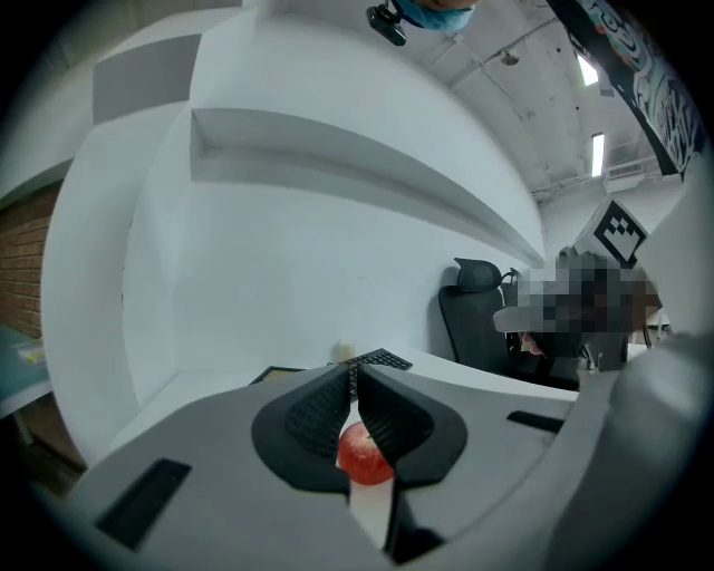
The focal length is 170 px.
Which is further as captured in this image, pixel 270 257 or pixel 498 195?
pixel 498 195

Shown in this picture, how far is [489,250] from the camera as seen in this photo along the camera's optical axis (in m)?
1.138

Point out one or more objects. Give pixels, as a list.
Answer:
- apple (363, 455)

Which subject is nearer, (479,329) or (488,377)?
(488,377)

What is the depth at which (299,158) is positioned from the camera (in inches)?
20.64

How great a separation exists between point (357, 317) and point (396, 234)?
1.259 ft

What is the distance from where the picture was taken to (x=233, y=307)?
41.7 centimetres

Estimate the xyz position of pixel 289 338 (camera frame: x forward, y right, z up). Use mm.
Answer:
(482, -210, -167)

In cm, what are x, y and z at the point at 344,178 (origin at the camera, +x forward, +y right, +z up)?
(60.1, -5.5, 41.5)

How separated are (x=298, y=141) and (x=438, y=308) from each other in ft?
3.043

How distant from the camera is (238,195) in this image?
43.2 centimetres

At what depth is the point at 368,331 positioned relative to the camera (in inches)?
23.84

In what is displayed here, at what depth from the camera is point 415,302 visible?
718mm

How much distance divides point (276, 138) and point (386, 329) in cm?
80.8

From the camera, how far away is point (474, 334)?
0.731 meters

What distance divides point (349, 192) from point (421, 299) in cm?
54.8

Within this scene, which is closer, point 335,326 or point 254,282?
point 254,282

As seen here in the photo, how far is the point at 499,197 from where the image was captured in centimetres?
99.2
